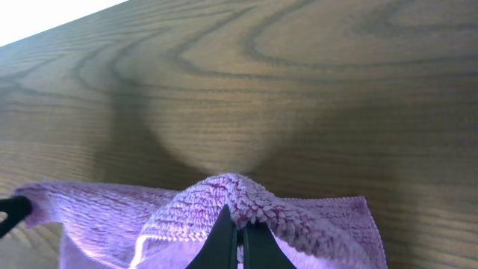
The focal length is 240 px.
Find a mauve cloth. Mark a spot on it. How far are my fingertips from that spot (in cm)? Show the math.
Where the fingertips would meet: at (236, 222), depth ≈ 9.5 cm
Mauve cloth: at (116, 235), depth ≈ 19.3 cm
Forward = object depth - fingertip depth = 19.3 - 9.5 = 9.8 cm
Right of the fingertips ≈ -9.6 cm
Down from the fingertips ≈ 4.7 cm
Distance = √(forward² + right² + down²) = √(9.8² + (-9.6)² + 4.7²) = 14.5 cm
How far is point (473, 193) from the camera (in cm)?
13.8
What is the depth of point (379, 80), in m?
0.17
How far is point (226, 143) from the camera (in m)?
0.22
